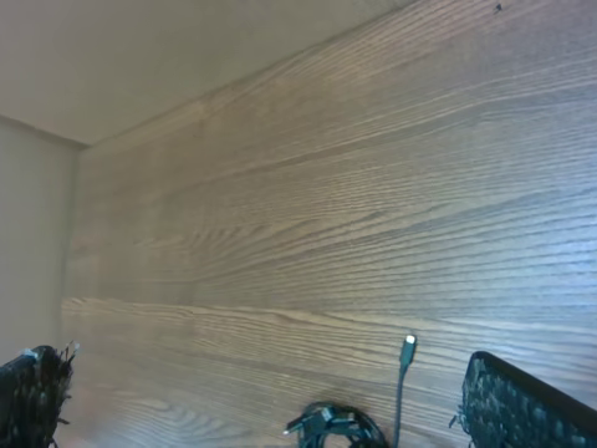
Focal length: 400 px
estimated depth of the point at [499, 218] (inches):
16.1
the point at [132, 35] observed depth (inches):
22.4
z offset the point at [8, 243] from the point at [489, 70] (inches):
17.6
nearer to lens (the point at [260, 85] / the point at [138, 96]):
point at [260, 85]
